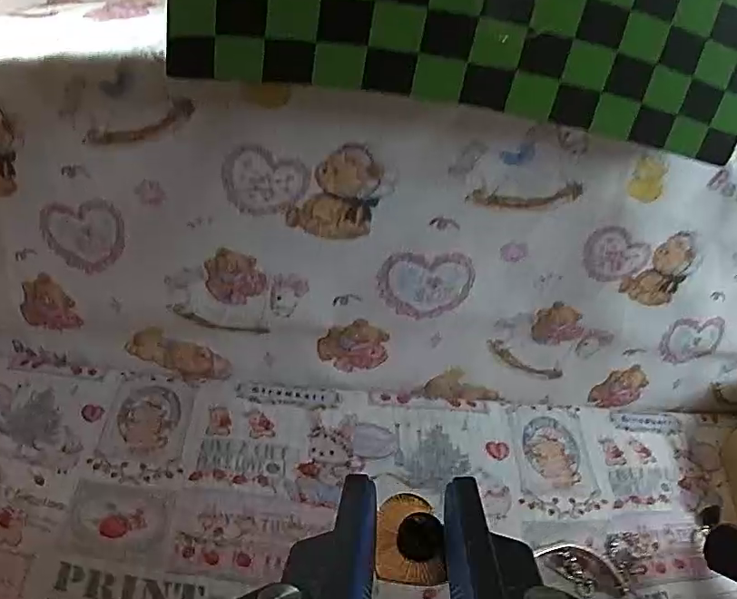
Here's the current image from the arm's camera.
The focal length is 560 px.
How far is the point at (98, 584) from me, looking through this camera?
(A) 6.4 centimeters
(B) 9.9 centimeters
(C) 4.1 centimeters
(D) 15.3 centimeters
(D) 15.3 centimeters
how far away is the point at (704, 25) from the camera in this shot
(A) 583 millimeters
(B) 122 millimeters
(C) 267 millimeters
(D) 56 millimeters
(B) 122 millimeters
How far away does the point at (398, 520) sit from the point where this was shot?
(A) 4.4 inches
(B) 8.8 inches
(A) 4.4 inches
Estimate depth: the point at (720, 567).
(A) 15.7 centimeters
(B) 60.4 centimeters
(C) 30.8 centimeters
(A) 15.7 centimeters
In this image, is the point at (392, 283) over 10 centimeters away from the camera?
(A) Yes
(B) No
(A) Yes
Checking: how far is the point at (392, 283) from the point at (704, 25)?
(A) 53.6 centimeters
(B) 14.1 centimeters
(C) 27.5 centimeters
(B) 14.1 centimeters
